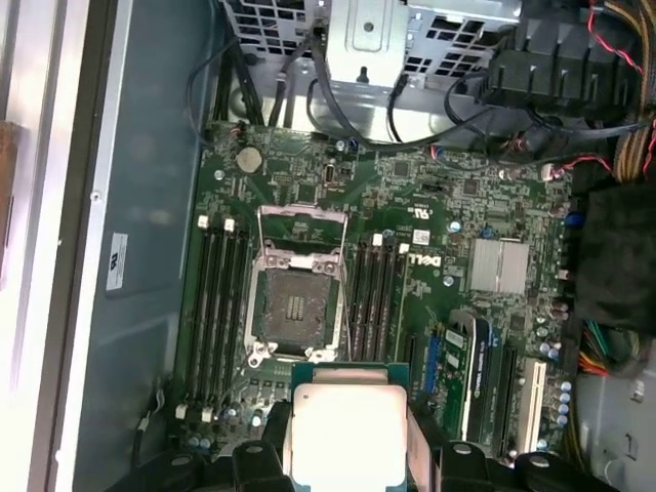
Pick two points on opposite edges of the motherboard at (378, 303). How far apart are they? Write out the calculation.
Physical span ≈ 30.9 cm
Edge pixels: (185, 284), (561, 322)
Span in the image = sqrt((561 - 185)^2 + (322 - 284)^2) = 378 px
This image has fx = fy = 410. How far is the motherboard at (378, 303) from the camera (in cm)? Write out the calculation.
Depth = focal length * physical span / span in the image = 410 * 30.9 / 378 = 33.5 cm
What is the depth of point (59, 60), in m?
0.349
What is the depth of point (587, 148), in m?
0.315
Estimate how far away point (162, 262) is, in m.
0.282
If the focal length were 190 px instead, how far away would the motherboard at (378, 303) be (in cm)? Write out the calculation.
Depth = focal length * physical span / span in the image = 190 * 30.9 / 378 = 15.5 cm
